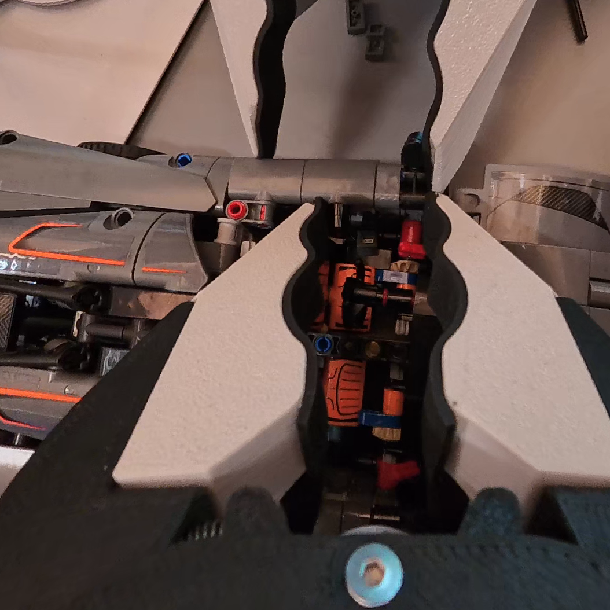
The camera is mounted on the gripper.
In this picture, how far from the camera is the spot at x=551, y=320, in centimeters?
around 8.2 cm
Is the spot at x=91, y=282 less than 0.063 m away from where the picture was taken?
no
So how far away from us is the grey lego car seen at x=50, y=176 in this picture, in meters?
around 0.157 m
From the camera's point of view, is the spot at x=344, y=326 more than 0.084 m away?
yes
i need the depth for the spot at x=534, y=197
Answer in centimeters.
around 12.6 cm
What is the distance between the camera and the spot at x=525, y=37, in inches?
around 6.8 in
